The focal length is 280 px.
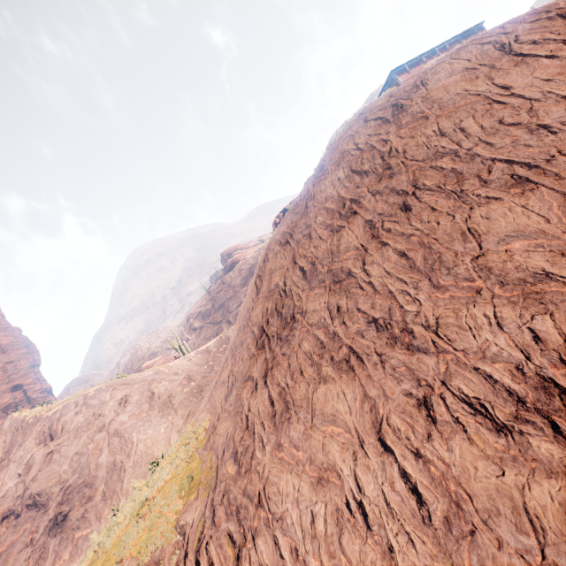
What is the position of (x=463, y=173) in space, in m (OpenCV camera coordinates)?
(3.49, -2.11, 5.47)

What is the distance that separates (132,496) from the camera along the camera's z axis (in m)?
9.91

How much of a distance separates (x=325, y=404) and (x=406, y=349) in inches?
74.1

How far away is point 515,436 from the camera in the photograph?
134 inches

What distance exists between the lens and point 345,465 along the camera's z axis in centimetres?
463

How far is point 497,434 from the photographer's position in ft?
11.5

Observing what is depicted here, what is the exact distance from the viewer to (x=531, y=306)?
3.92 meters

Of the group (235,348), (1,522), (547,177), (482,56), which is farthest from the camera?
(1,522)

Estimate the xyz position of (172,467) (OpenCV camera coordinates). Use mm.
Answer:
(-3462, 5752, 8828)

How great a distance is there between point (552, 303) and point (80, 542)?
23160mm

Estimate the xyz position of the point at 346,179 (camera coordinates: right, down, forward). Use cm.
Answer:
(184, -302, 823)

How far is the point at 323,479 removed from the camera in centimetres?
477

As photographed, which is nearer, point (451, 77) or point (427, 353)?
point (427, 353)

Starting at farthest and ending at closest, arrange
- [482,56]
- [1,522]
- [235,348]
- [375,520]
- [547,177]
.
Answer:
[1,522], [235,348], [482,56], [547,177], [375,520]

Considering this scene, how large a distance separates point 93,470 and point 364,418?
21.8m

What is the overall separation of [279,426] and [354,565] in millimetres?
2513

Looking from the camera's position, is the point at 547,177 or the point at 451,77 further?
the point at 451,77

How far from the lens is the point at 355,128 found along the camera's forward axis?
8.95 meters

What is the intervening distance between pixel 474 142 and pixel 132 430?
25.4 meters

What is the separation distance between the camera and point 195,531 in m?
5.73

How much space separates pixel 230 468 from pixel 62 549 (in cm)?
1740

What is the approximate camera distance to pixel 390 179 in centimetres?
681

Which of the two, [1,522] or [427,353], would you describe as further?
[1,522]
